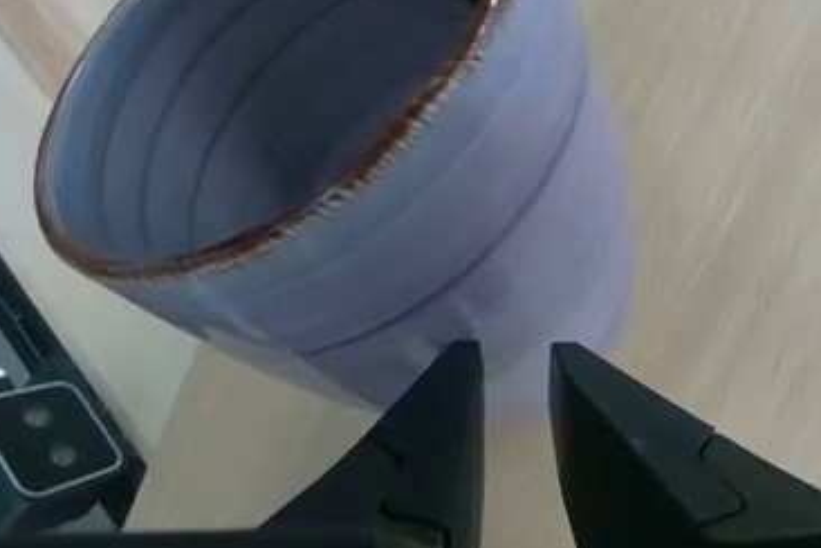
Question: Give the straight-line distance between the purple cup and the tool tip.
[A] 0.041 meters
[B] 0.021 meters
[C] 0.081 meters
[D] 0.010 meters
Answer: [C] 0.081 meters

